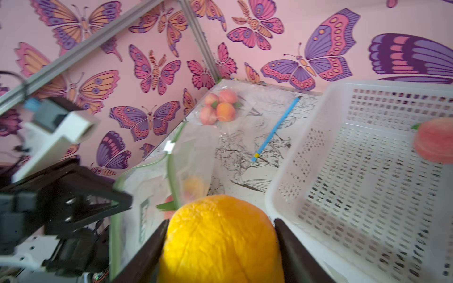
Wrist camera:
**Question:** I'm curious how wide the peach seen at 225,109 is. A rough figure will do. Reply in plain English.
**Answer:** Best guess: 0.07 m.

**Question:** Which has more distance from the camera: the white perforated plastic basket or the round yellow-orange fruit seen at 220,246? Reply in plain English.
**Answer:** That's the white perforated plastic basket.

